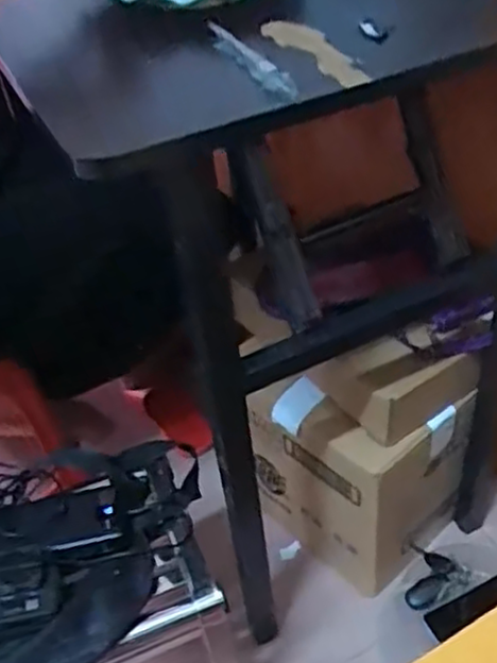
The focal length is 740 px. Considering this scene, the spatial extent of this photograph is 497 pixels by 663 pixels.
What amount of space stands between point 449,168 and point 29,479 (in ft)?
1.848

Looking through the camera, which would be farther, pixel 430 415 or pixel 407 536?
pixel 407 536

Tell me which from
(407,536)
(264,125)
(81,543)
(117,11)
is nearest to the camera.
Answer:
(264,125)

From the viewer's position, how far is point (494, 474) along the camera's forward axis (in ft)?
3.459

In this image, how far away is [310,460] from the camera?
0.928m

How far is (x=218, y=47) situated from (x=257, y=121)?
0.108 metres

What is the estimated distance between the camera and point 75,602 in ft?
2.359

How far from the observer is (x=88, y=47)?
0.709 meters

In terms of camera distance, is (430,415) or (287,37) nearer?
(287,37)

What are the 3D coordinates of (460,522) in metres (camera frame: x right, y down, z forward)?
(0.319, 0.288, 1.080)

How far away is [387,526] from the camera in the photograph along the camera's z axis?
95.2 cm

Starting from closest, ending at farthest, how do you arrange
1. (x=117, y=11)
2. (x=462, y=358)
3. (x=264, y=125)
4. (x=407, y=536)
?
(x=264, y=125) → (x=117, y=11) → (x=462, y=358) → (x=407, y=536)

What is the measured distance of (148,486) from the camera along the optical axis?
819mm

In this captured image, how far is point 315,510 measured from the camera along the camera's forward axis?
104.4 cm

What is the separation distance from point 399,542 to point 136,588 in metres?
0.404

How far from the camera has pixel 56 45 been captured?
0.730 m

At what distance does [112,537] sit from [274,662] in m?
0.369

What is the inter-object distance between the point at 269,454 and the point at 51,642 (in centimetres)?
42.1

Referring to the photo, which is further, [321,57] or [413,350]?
[413,350]

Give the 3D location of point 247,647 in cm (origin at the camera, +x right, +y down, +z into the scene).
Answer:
(-0.1, 44.1, 100.5)

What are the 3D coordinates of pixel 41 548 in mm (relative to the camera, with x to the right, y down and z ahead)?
(-201, 213, 727)

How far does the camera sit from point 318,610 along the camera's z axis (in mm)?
1005

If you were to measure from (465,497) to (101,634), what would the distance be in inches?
22.91
